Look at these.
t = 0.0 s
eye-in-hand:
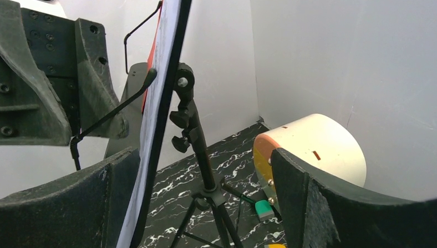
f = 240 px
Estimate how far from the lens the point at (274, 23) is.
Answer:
I'd say 762 mm.
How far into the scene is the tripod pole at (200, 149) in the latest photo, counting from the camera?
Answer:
I'd say 363 mm.
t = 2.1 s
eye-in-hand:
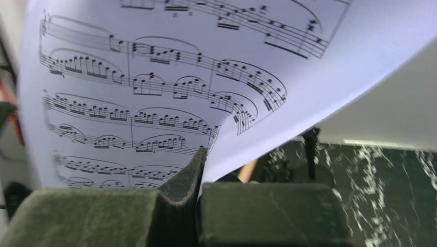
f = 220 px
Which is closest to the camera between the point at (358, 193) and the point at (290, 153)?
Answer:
The closer one is the point at (358, 193).
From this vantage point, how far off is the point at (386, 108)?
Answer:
582 mm.
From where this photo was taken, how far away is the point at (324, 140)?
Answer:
It's roughly 718 mm from the lens.
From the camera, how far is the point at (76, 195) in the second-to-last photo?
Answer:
Around 82 mm.
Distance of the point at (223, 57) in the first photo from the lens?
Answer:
I'd estimate 833 mm.
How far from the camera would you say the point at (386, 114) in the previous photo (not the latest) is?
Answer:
It's roughly 543 mm from the lens.
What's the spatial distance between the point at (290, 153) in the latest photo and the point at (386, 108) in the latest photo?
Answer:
Just about 287 mm.
